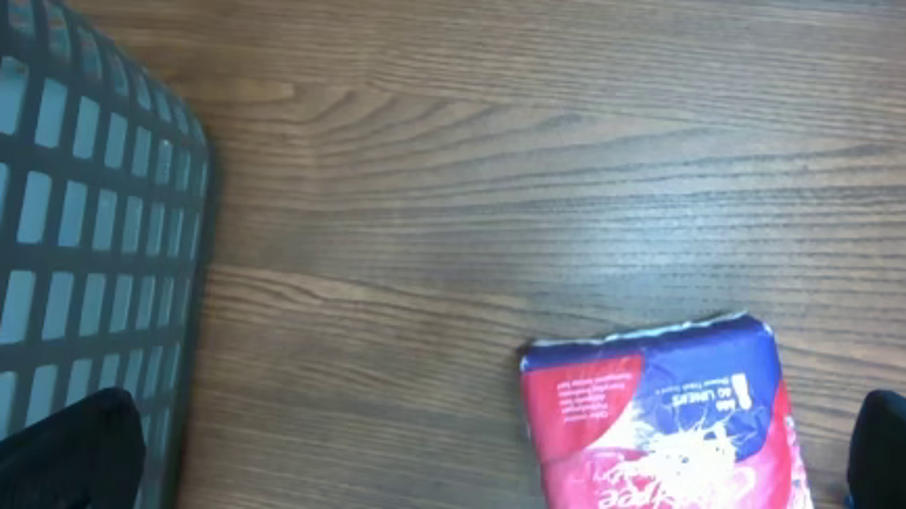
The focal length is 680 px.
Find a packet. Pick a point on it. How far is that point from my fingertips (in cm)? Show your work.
Where the fingertips would meet: at (477, 428), depth ≈ 9.5 cm
Packet: at (660, 420), depth ≈ 34.3 cm
Forward = object depth - fingertip depth = 34.3 - 9.5 = 24.8 cm
Right of the fingertips ≈ 9.0 cm
Down from the fingertips ≈ 8.4 cm
Distance = √(forward² + right² + down²) = √(24.8² + 9.0² + 8.4²) = 27.7 cm
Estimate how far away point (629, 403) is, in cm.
34.6
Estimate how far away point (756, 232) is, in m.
0.409
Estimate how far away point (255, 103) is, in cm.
45.2
